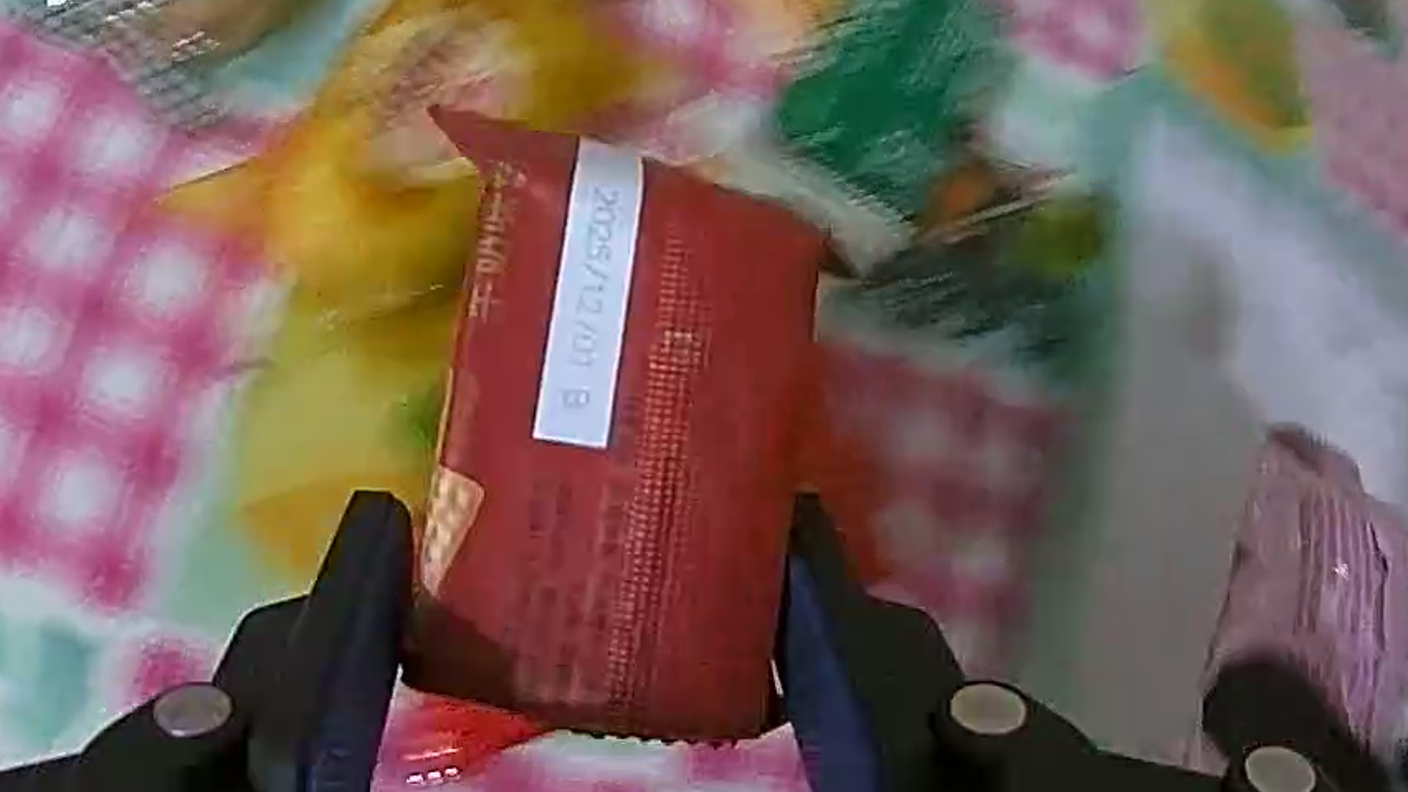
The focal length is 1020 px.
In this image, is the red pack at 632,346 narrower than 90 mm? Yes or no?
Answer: yes
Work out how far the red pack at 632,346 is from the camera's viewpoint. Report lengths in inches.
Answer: about 4.2 in
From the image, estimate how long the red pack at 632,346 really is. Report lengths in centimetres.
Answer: about 6.2 cm
